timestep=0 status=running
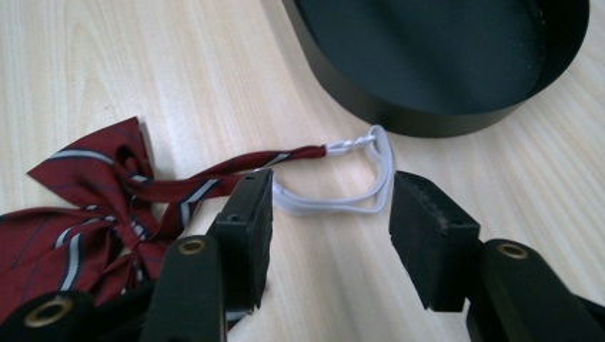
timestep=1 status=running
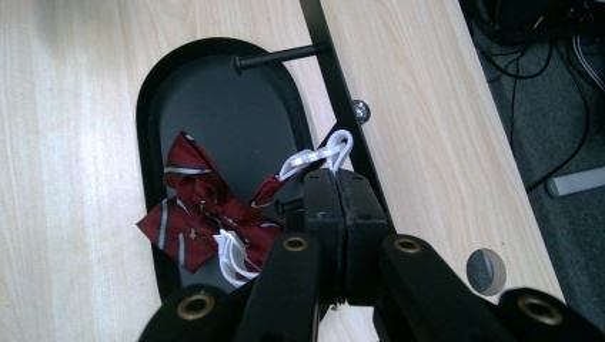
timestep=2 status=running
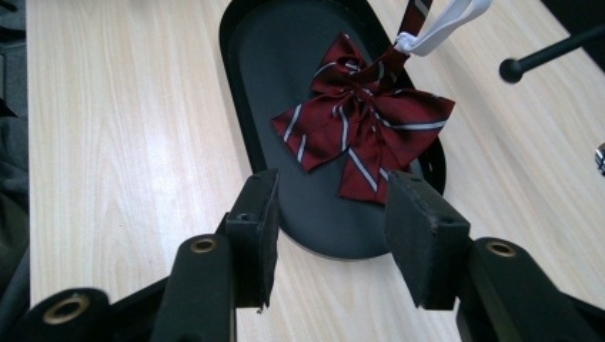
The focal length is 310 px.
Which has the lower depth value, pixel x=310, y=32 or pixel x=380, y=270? pixel x=380, y=270
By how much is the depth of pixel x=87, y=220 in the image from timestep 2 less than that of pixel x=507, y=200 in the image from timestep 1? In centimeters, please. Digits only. 9.0
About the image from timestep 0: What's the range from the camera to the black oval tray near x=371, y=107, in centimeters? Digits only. 16.4
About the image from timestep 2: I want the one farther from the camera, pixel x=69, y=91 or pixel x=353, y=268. pixel x=69, y=91
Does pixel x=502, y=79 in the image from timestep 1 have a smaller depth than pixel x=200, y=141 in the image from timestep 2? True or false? False
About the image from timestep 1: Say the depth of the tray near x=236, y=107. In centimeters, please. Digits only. 32.3
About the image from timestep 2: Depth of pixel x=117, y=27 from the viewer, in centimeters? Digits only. 34.1
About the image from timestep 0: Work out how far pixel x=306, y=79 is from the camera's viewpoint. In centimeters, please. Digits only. 18.9
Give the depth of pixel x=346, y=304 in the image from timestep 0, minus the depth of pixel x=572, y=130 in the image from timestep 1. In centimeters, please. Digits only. -108.1
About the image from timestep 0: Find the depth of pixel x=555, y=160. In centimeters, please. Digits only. 17.3
